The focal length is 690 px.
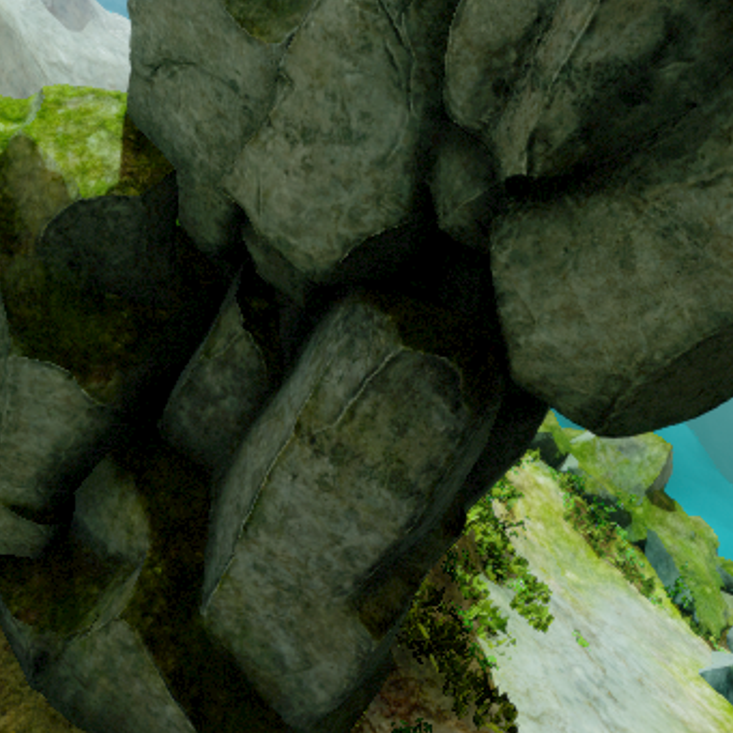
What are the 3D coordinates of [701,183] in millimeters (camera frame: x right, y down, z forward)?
(2367, -1331, 4899)

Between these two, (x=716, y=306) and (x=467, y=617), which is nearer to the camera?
(x=716, y=306)

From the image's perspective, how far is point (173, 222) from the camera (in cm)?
933

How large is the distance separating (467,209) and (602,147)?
4.70 ft

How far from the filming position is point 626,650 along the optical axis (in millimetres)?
17716

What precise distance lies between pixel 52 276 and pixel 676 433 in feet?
160

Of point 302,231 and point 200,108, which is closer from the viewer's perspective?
point 302,231

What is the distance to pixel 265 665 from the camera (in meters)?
9.53

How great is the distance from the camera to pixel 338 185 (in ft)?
22.3

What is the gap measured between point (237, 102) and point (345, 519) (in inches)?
195

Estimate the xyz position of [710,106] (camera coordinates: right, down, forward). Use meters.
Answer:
(2.40, -1.85, 4.76)

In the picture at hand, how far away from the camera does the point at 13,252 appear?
8.15m

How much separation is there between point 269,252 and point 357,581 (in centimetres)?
414

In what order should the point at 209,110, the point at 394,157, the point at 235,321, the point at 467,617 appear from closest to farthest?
1. the point at 394,157
2. the point at 209,110
3. the point at 235,321
4. the point at 467,617

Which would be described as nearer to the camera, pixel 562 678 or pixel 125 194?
pixel 125 194

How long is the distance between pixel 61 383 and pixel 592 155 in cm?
681

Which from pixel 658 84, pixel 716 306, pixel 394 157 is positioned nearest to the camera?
pixel 658 84

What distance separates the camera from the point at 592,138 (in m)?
4.99

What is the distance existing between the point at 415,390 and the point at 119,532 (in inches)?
197

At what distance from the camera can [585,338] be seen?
236 inches

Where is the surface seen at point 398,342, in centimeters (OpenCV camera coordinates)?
(32, -31, 737)

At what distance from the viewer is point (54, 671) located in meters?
9.59

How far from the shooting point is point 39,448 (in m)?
9.15
